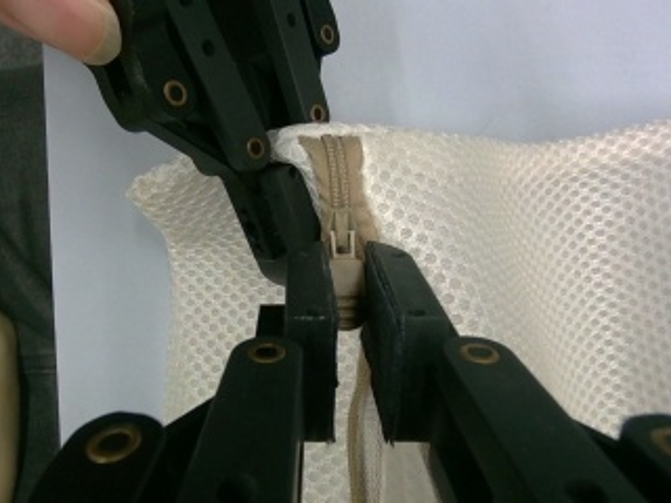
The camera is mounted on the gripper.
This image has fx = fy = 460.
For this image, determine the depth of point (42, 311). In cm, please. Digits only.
23.9
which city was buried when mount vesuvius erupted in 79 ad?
pompeii was buried under ash, along with nearby towns like herculaneum.
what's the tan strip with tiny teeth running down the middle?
a zipper
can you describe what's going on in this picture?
black gripper jaws are closed in around a fastening on a piece of white mesh fabric, while a second black gripper reaches in from the top left. the fabric lies on a pale surface, and a bit of someone's finger shows in the top left corner.
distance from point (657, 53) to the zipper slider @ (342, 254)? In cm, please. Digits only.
17.9
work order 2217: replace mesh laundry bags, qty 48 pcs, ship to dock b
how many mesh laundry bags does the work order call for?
48 pcs
